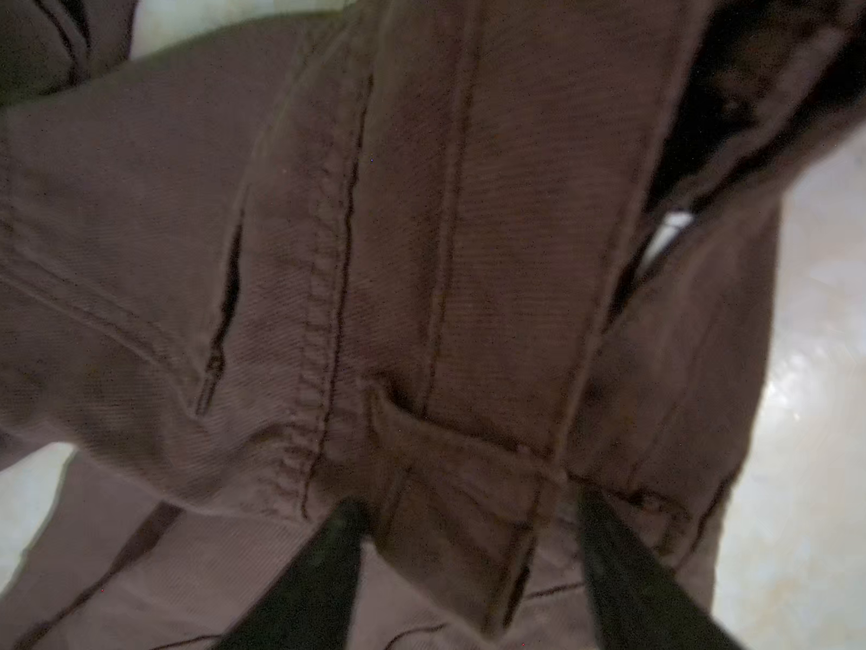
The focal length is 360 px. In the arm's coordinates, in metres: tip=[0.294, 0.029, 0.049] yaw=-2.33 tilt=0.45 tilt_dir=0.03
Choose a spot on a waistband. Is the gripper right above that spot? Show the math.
Waistband: at (451, 225)
Going straight down, the gripper lands at: (501, 455)
Gap right in the picture ≈ -0.001 m
Gap up in the picture ≈ 0.071 m
Picture right, in the arm's axes = (cos(yaw), sin(yaw)) = (cos(-2.33), sin(-2.33)) = (-0.688, -0.725)
Picture up, in the arm's axes = (-sin(yaw), cos(yaw)) = (0.725, -0.688)
Move = gap right · picture right + gap up · picture up = -0.001 · (-0.688, -0.725) + 0.071 · (0.725, -0.688) = (0.052, -0.048) m
New position = tip + move = (0.294, 0.029) + (0.052, -0.048) = (0.346, -0.019) m
Length of the move = √(0.052² + (-0.048)²) = 0.071 m
Lined up (within 0.02 m)? 0.071 ≥ 0.02, so no
